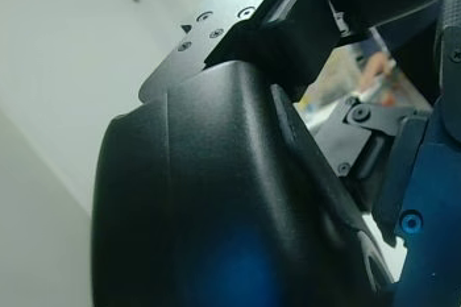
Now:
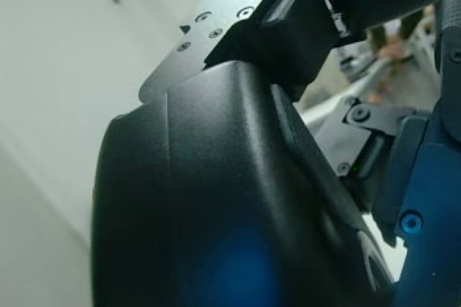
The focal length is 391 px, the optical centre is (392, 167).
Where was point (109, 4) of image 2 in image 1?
[128, 3]
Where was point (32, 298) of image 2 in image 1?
[57, 291]
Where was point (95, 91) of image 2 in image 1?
[115, 89]
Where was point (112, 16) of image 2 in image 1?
[131, 14]
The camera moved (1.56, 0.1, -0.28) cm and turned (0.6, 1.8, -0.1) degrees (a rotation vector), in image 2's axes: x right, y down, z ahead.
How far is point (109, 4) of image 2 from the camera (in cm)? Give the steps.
Match in image 1: (128, 3)
Lens distortion: small
With the camera's turn undone = (128, 3) rotated by (-0.6, -1.8, 0.1) degrees = (111, 4)
Parallax in x = 111 - 109 = 2 px, too small to triangulate
Estimated depth ≈ 194.1 cm
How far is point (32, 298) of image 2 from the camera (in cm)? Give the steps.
Match in image 1: (57, 291)
Lens distortion: too large to triangulate
Estimated depth ≈ 128.7 cm
